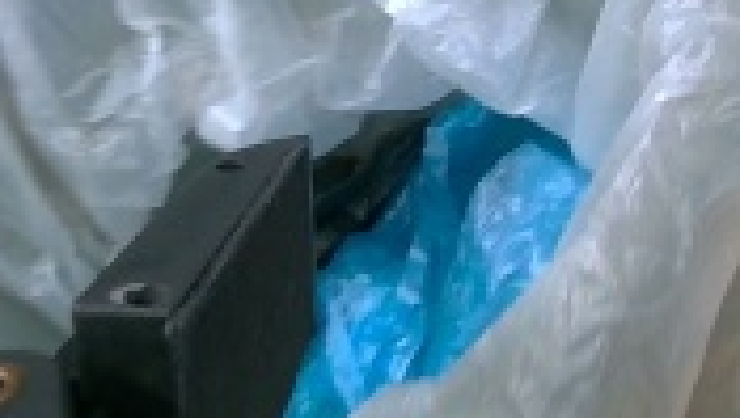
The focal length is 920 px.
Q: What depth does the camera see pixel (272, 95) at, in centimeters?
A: Pixel (272, 95) sits about 26.8 cm away.
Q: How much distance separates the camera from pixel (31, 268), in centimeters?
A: That's 26.6 cm.
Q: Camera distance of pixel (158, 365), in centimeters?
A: About 7.2 cm from the camera.
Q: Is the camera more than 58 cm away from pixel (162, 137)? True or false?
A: False
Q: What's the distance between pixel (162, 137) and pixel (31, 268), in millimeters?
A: Just about 49 mm.
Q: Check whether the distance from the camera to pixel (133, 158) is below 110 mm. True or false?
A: False
